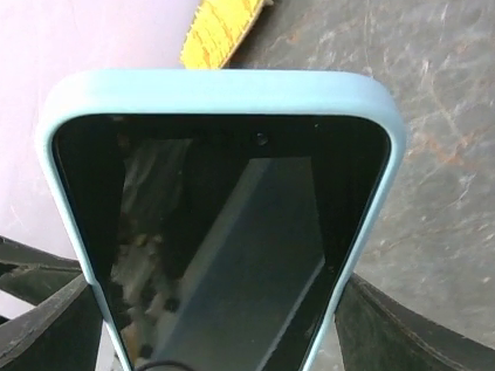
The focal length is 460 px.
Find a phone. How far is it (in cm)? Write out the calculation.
Location: (219, 193)
Edge pixels: (67, 228), (370, 228)
Size in the image = 370 - 67 = 303 px
Physical size ~ 7.2 cm
Depth = focal length * physical size / size in the image = 460 * 7.2 / 303 = 10.9 cm
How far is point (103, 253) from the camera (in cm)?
11.6
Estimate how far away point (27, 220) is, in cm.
69.3
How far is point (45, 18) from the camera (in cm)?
67.3
